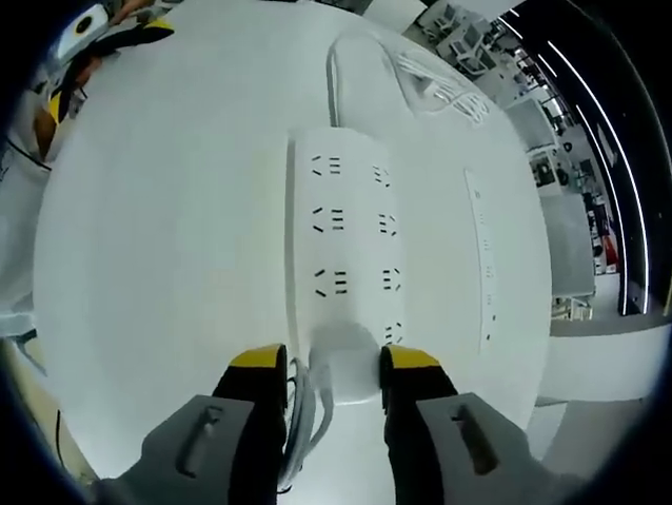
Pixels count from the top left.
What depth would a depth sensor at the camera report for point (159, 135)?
13.4 centimeters.
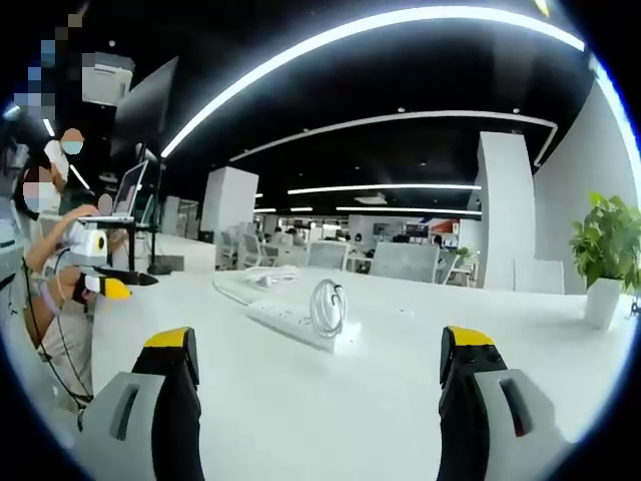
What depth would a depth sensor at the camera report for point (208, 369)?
19.1 centimeters.
